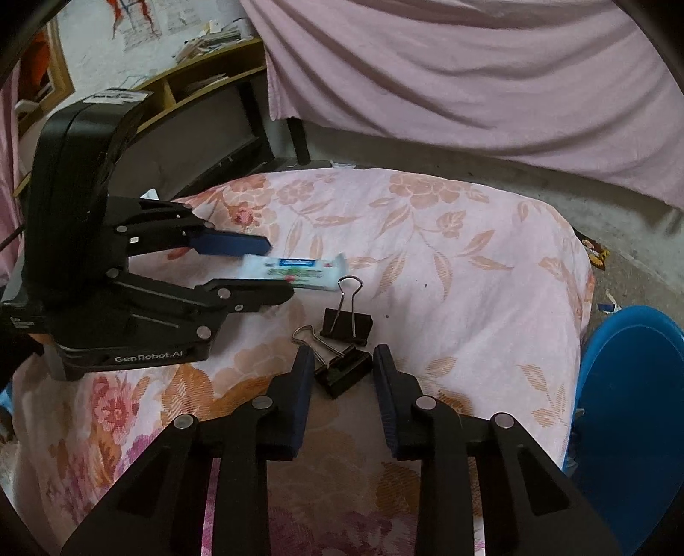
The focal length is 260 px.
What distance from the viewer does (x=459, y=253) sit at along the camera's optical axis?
5.61 inches

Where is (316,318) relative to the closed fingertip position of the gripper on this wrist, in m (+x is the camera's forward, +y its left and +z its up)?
(0.015, 0.013, 0.018)

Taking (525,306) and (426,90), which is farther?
(426,90)

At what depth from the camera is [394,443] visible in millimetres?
66

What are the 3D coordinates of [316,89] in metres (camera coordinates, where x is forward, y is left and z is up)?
(0.778, 0.085, 0.730)

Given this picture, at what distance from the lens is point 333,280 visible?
157 millimetres

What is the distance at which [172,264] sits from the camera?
185mm

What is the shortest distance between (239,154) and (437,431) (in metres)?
1.45

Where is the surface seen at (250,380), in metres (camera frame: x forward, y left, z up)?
(0.117, 0.043, -0.047)

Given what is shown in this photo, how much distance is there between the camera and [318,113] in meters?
0.88

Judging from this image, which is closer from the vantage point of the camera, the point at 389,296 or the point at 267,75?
the point at 389,296

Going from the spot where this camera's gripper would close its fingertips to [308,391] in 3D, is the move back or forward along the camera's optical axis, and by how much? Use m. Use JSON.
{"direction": "back", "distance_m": 0.035}

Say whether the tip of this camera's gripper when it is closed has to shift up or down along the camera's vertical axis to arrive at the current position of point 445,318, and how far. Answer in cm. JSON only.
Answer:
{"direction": "up", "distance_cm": 2.0}

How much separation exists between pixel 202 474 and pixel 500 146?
927 mm

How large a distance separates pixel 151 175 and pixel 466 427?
51.12 inches

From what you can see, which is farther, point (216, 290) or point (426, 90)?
point (426, 90)

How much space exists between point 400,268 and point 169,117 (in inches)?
36.02

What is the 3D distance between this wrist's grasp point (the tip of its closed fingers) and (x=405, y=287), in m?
0.05

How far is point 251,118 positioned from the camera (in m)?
1.16

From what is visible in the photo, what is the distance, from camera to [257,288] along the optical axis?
143mm

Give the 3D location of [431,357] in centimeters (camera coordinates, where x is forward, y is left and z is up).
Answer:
(11.2, -4.2, -3.3)

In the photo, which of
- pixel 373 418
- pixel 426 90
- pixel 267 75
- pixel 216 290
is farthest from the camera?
pixel 267 75

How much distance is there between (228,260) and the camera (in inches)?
7.12

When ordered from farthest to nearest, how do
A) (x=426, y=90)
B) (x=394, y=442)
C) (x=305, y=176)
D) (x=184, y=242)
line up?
(x=426, y=90), (x=305, y=176), (x=184, y=242), (x=394, y=442)

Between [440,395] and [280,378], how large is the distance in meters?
0.07

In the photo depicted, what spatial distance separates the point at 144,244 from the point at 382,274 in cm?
14.7

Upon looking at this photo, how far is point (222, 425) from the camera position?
0.07 metres
